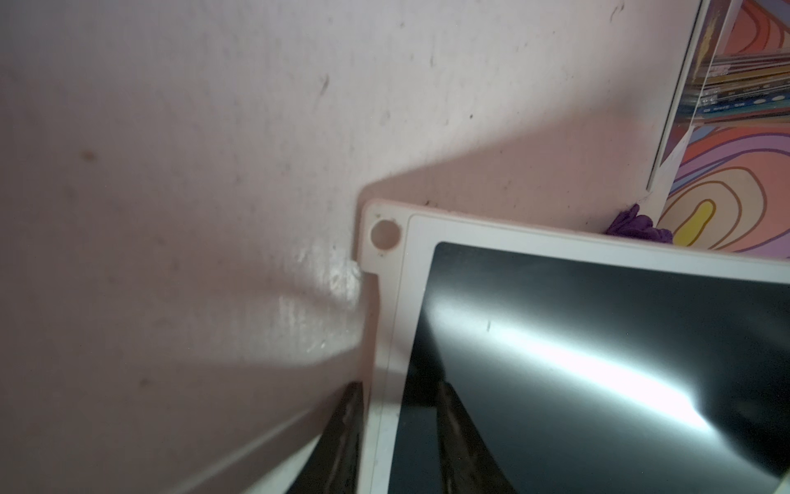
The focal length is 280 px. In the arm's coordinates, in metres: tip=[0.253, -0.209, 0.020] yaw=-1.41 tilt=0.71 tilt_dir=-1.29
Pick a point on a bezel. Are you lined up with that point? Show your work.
Bezel: at (384, 342)
Where the gripper would land if it went straight down: (395, 399)
Error right in the picture ~ -0.005 m
Error up in the picture ~ 0.026 m
Picture right, in the arm's axes = (cos(yaw), sin(yaw)) = (cos(-1.41), sin(-1.41)) = (0.160, -0.987)
Picture up, in the arm's axes = (-sin(yaw), cos(yaw)) = (0.987, 0.160)
Move = error right * picture right + error up * picture up = -0.005 * (0.160, -0.987) + 0.026 * (0.987, 0.160) = (0.025, 0.009) m
New position = tip + move = (0.253, -0.209) + (0.025, 0.009) = (0.278, -0.200) m
Length of the move = sqrt(0.025**2 + 0.009**2) = 0.027 m
Lined up (within 0.02 m)? 0.027 >= 0.02, so no
